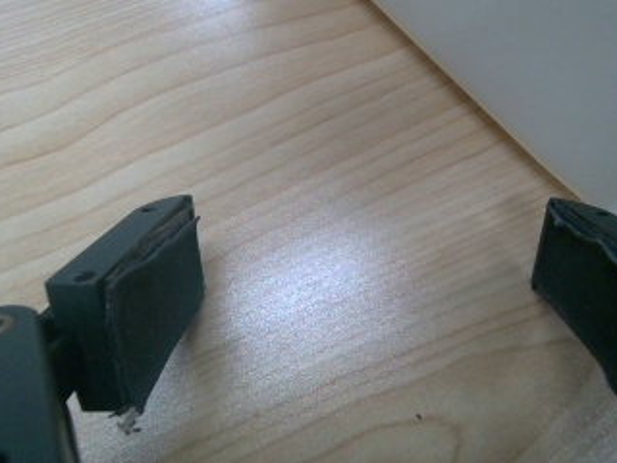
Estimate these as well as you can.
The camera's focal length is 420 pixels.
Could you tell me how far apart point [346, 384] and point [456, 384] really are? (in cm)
about 3 centimetres
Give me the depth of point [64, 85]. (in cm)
about 15 centimetres
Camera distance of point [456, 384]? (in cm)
about 10 centimetres
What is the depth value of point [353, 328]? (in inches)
about 4 inches
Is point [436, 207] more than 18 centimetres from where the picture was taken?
no
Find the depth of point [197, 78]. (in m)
about 0.15 metres
